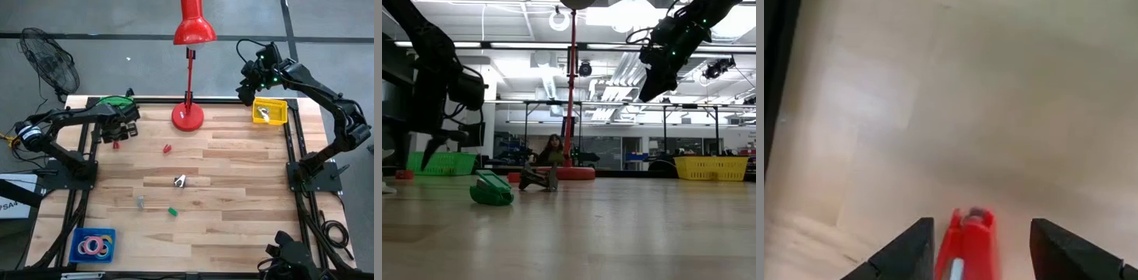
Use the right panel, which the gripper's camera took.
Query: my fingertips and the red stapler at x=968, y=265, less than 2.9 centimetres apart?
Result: Yes.
